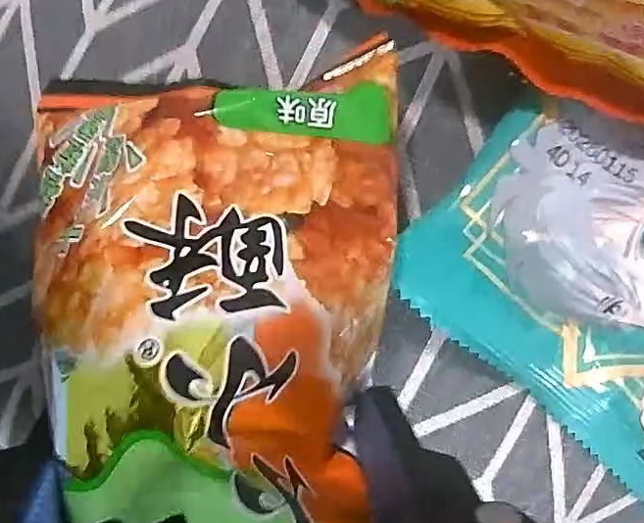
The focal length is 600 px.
Q1. Please tell me the depth of the spot at pixel (600, 376) as seen from the camera. Give it in centimetres.
A1. 12.2

Q2. Which one is deeper in the image, the spot at pixel (494, 129) or the spot at pixel (240, 430)?
A2. spot at pixel (494, 129)

Q3. How much farther away does the spot at pixel (416, 266) sit than the spot at pixel (367, 470)? Give it in centimetres.
A3. 2.2

Q4. what is distance of the spot at pixel (122, 373) to the camera
Give it in centimetres.
A4. 9.1

Q5. The spot at pixel (289, 477) is how far from the camera? Give it in centimetres.
A5. 9.2

Q6. Measure the straight-line distance from the spot at pixel (367, 470) to the spot at pixel (240, 430). Give it in centimetres.
A6. 2.6

